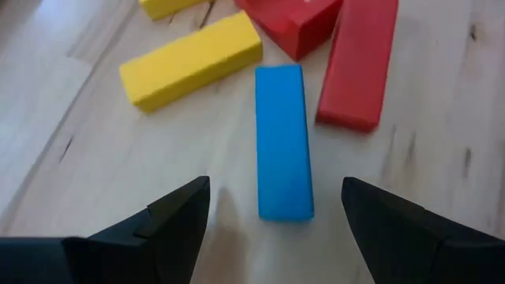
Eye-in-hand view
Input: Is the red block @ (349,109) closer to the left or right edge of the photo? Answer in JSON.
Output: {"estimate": "right"}
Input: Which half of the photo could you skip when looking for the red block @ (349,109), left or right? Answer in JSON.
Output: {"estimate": "left"}
